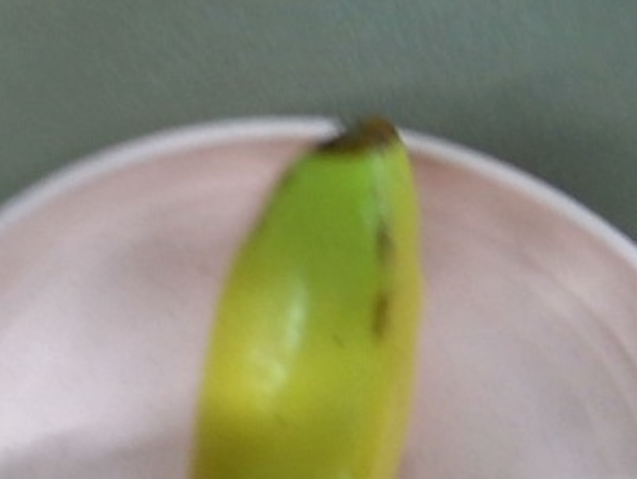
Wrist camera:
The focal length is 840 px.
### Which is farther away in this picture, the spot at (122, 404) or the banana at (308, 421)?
the spot at (122, 404)

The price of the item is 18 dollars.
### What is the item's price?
The item's price is 18 dollars.

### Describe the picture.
A slightly blurry close-up shows the end of a yellow-green banana with a brown tip over a round pale pink dish on a grey-green surface.

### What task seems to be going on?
It looks like a banana is being placed on or picked up from a pink dish.

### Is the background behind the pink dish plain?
Yes, the background is a plain grey-green surface.

